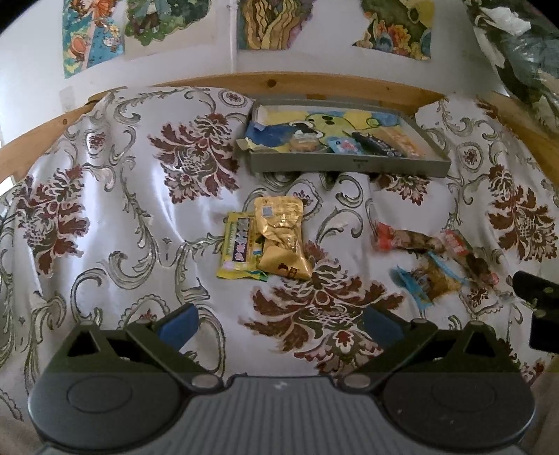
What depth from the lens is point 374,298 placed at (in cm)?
27.2

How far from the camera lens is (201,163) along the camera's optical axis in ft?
1.221

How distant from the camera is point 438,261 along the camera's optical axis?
1.003ft

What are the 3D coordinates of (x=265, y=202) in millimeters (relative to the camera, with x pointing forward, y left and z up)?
(318, 20, 50)

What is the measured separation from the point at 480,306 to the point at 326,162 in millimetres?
292

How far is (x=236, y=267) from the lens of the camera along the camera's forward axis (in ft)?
0.964

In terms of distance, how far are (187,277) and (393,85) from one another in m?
0.627

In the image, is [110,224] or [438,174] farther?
[438,174]

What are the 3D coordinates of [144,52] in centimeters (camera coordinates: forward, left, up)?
(47.4, 36.4, 50.4)

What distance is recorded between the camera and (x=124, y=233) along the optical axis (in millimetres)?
286

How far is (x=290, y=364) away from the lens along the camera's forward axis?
0.637ft

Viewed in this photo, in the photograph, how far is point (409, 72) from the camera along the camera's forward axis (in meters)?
0.543

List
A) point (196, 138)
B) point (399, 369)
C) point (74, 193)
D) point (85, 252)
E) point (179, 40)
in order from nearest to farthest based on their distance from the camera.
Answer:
point (399, 369), point (85, 252), point (74, 193), point (196, 138), point (179, 40)

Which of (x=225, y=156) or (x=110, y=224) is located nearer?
(x=110, y=224)

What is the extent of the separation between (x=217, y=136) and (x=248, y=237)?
0.646 ft

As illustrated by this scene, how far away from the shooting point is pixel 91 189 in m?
0.279

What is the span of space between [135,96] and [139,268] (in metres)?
0.343

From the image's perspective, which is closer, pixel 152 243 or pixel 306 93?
pixel 152 243

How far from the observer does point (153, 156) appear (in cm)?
32.6

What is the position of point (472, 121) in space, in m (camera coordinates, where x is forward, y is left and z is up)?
(0.400, -0.410, 0.263)

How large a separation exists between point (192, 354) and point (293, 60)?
65.8 cm

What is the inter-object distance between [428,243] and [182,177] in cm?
36.7

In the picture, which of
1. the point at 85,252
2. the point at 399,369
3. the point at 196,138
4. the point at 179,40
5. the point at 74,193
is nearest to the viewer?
the point at 399,369
